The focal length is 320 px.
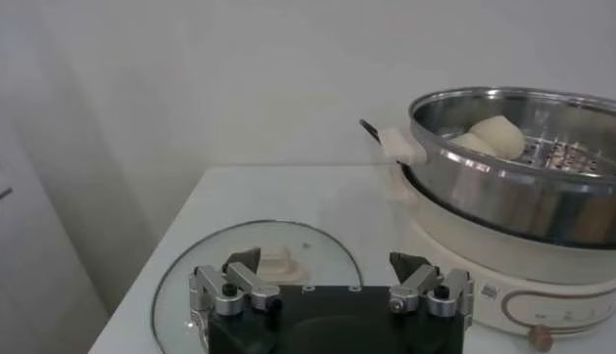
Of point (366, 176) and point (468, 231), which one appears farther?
point (366, 176)

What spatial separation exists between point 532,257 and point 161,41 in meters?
0.696

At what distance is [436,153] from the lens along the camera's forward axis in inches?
14.12

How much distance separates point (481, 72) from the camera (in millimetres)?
646

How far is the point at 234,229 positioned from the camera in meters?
0.550

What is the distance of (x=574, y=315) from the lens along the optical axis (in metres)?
0.349

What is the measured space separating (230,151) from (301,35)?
0.970ft

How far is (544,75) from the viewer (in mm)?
642

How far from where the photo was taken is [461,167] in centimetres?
33.5

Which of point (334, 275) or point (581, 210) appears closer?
point (581, 210)

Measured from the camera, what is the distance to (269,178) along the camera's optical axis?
2.320ft

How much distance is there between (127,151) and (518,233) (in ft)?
2.519

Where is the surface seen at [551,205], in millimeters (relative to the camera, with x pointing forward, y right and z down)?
(294, 225, 27)

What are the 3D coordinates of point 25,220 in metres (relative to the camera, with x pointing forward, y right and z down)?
(0.593, -0.523, 0.081)

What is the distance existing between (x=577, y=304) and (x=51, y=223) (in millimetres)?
865

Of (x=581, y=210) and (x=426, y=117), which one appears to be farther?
(x=426, y=117)

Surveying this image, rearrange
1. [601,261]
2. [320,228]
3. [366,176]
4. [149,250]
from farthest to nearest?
[149,250]
[366,176]
[320,228]
[601,261]

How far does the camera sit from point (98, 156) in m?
0.754

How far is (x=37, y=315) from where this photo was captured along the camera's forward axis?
2.017 ft

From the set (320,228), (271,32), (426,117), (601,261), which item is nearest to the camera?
(601,261)

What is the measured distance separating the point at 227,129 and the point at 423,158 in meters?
0.471

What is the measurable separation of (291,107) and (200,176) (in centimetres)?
28.1

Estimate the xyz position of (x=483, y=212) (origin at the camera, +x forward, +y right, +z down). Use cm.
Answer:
(33.4, 18.3, 3.7)
